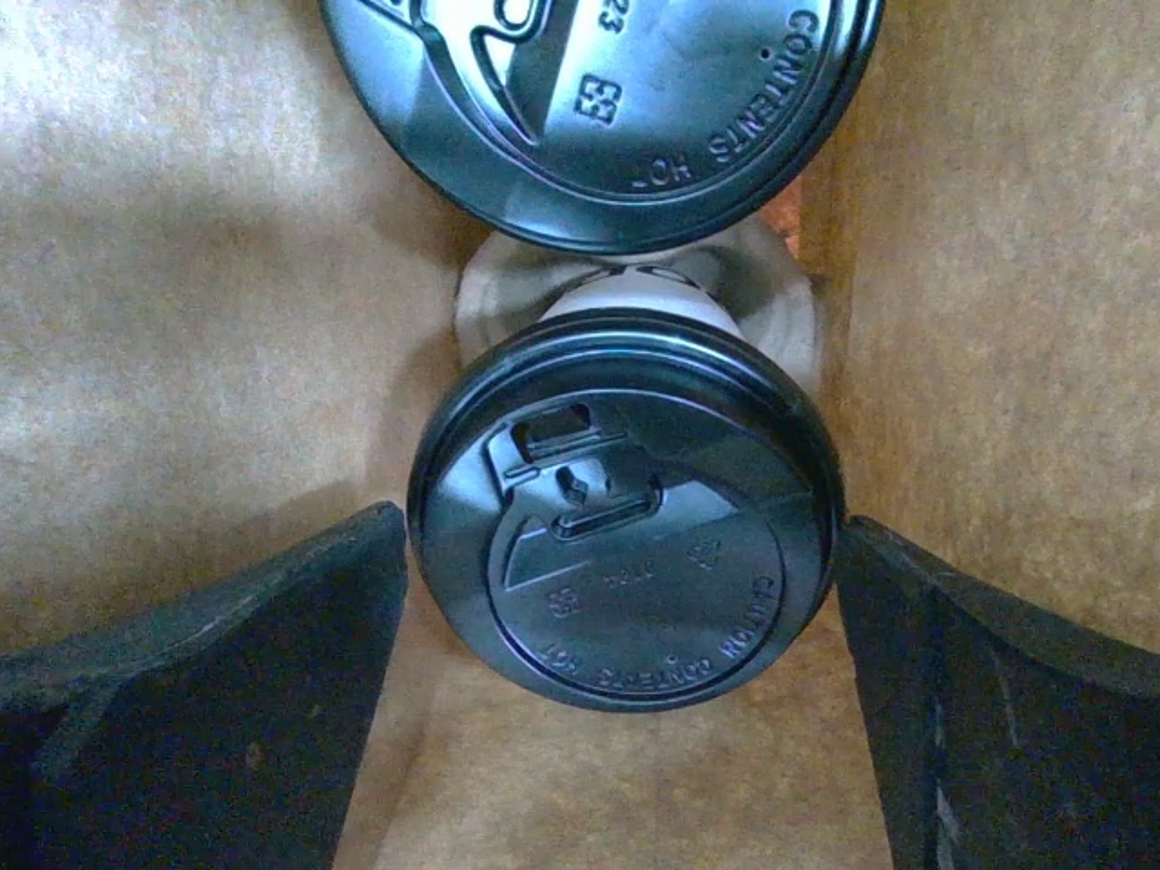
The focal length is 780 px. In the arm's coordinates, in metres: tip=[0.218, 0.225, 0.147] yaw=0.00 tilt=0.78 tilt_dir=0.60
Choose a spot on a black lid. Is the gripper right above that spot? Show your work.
Black lid: pixel (628, 493)
Going straight down, the gripper lands at: (619, 524)
Offset right in the picture ~ -0.002 m
Offset up in the picture ~ 0.010 m
Picture right, in the arm's axes = (cos(yaw), sin(yaw)) = (cos(0.00), sin(0.00)) = (1.000, 0.000)
Picture up, in the arm's axes = (-sin(yaw), cos(yaw)) = (0.000, 1.000)
Move = offset right * picture right + offset up * picture up = -0.002 * (1.000, 0.000) + 0.010 * (0.000, 1.000) = (-0.002, 0.010) m
New position = tip + move = (0.218, 0.225) + (-0.002, 0.010) = (0.216, 0.235) m
Length of the move = sqrt((-0.002)**2 + 0.010**2) = 0.010 m
Lined up (within 0.02 m)? 0.010 < 0.02, so yes
